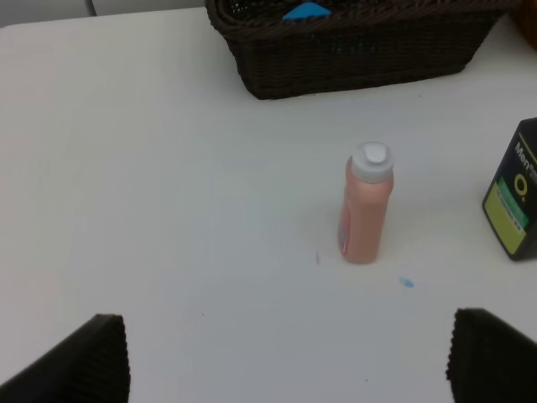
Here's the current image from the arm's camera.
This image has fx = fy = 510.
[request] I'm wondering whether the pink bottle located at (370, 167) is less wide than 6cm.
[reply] yes
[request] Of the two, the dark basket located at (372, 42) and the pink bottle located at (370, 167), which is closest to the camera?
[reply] the pink bottle
